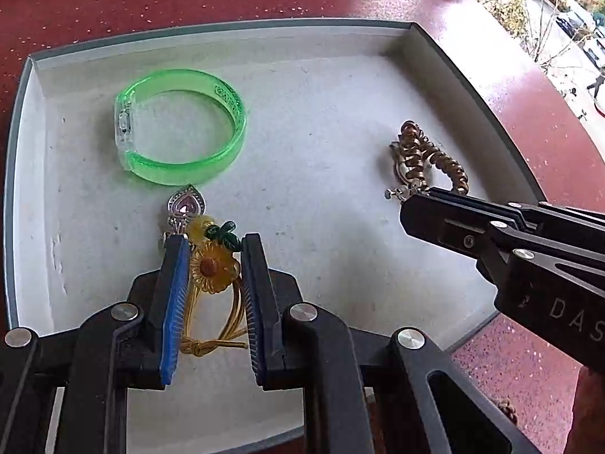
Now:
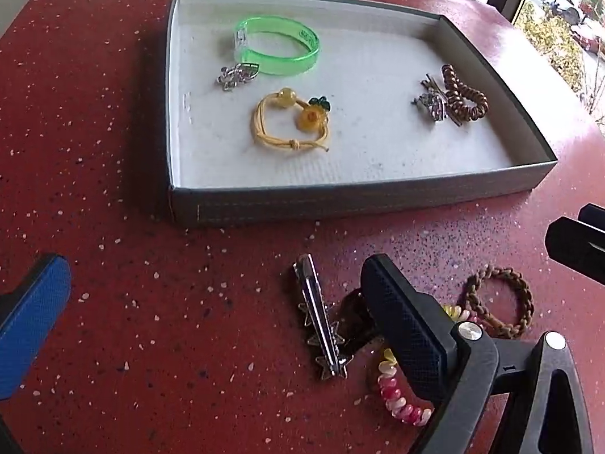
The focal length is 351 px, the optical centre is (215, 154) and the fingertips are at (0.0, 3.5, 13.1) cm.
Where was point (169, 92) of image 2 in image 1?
[12, 265]
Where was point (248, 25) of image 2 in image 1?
[136, 95]
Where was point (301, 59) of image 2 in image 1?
[216, 157]
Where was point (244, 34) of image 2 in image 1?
[129, 119]
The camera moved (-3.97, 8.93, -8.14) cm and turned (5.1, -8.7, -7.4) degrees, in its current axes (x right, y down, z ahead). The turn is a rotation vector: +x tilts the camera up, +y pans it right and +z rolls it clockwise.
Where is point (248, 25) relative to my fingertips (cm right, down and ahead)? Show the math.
Same point in image 1: (136, 95)
Lens distortion: small
Corrected for the turn = (136, 95) rotated by (-5.1, 8.7, 7.4) degrees = (197, 122)
Shift in y = 122 - 25 = 97 px
Pixels from centre = 122 - 154 = -32 px
Depth = (focal length · move down - pixels from centre · move ahead) / shift = (351 · 8.93 - (-32) · (-8.14)) / 97 = (3134.43 - 260.48) / 97 = 2873.95 / 97 = 29.6 cm
Right of the camera ≈ 2.9 cm
Down from the camera ≈ -11.5 cm
From the fingertips = (right, down, depth) - fingertips = (2.9, -11.5, 29.6) - (0.0, 3.5, 13.1) = (2.9, -15.0, 16.5) cm
If I closed now, would that point be between the fingertips? no
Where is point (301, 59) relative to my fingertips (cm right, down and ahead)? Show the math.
Same point in image 1: (216, 157)
Lens distortion: small
Corrected for the turn = (216, 157) rotated by (-5.1, 8.7, 7.4) degrees = (267, 192)
Shift in y = 192 - 59 = 133 px
Pixels from centre = 192 - 154 = 38 px
Depth = (focal length · move down - pixels from centre · move ahead) / shift = (351 · 8.93 - 38 · (-8.14)) / 133 = (3134.43 - (-309.32)) / 133 = 3443.75 / 133 = 25.9 cm
Right of the camera ≈ 6.7 cm
Down from the camera ≈ -7.4 cm
From the fingertips = (right, down, depth) - fingertips = (6.7, -7.4, 25.9) - (0.0, 3.5, 13.1) = (6.7, -10.9, 12.8) cm
If I closed now, would that point be between the fingertips? no
